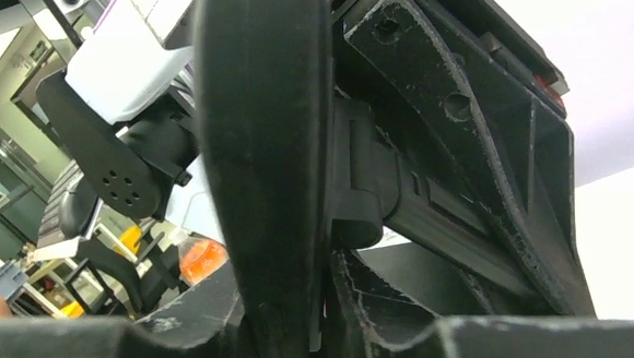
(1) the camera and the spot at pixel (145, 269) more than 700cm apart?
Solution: Nope.
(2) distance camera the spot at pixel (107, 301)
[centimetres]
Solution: Depth: 261.3cm.
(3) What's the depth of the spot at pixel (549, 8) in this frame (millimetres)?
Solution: About 528mm from the camera.
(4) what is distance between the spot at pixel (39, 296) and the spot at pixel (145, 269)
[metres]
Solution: Straight line: 0.784m.
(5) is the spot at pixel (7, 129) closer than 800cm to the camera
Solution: Yep.
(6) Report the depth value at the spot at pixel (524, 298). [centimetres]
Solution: The depth is 15.4cm.
